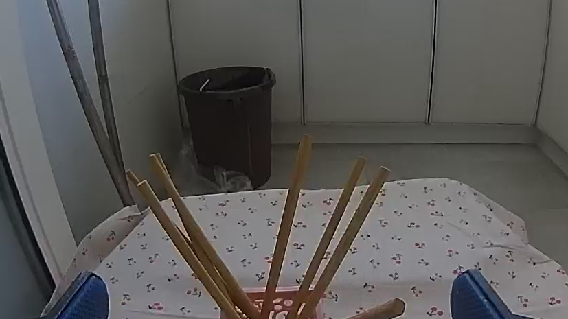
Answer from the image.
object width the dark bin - 21.5 cm
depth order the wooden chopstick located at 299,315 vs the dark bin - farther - The dark bin
